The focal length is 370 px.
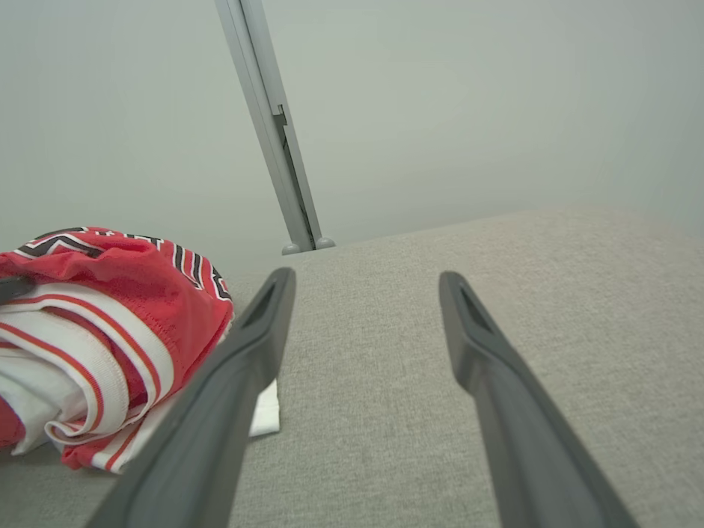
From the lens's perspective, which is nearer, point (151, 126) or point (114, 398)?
point (114, 398)

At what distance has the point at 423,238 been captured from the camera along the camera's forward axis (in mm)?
410

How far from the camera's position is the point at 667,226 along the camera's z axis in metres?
0.333

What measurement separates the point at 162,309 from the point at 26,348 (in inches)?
2.64

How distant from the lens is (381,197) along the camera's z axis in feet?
2.245

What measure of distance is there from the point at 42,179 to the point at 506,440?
34.30 inches

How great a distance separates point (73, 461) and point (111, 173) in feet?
1.986

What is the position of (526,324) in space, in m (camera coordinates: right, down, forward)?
(0.122, 0.042, 0.251)

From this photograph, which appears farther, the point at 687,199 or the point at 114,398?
the point at 687,199

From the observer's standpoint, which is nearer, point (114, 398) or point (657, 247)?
point (114, 398)

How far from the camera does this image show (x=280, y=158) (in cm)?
65.7

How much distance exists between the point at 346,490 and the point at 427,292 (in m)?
0.165

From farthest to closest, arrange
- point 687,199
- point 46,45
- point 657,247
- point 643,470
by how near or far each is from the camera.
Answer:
point 687,199 → point 46,45 → point 657,247 → point 643,470

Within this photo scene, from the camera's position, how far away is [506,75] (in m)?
0.572

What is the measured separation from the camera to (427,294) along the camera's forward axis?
0.302 metres

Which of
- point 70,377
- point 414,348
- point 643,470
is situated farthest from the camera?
point 414,348

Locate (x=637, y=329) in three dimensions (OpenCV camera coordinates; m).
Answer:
(0.187, 0.043, 0.228)

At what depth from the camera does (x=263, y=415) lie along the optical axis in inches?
8.66

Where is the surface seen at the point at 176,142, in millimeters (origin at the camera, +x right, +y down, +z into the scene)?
(-302, -210, 641)

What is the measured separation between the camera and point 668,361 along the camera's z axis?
0.204 meters

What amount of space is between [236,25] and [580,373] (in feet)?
2.076

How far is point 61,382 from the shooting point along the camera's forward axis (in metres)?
0.201

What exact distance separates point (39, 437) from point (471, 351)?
0.262 metres
